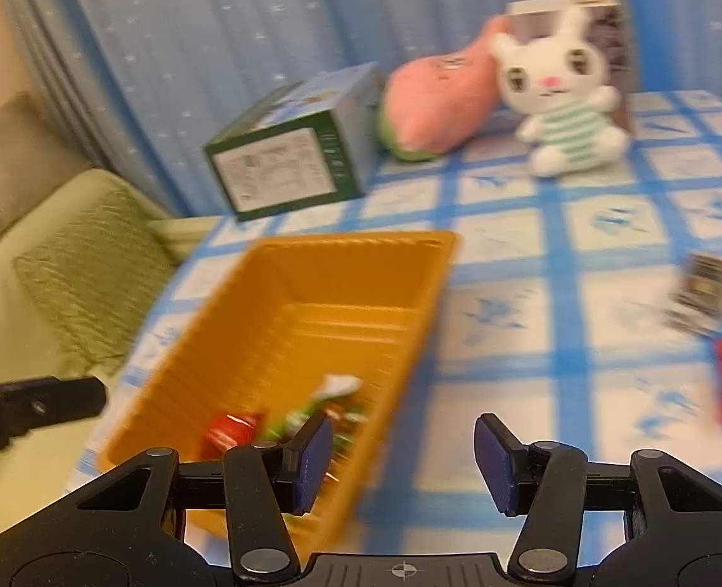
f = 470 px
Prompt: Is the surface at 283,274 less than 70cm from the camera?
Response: Yes.

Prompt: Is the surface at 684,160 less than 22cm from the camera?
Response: No.

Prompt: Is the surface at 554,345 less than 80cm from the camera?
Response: Yes.

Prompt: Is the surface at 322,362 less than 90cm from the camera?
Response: Yes.

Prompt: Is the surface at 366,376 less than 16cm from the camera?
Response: No.

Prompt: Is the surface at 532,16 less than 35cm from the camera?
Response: No.

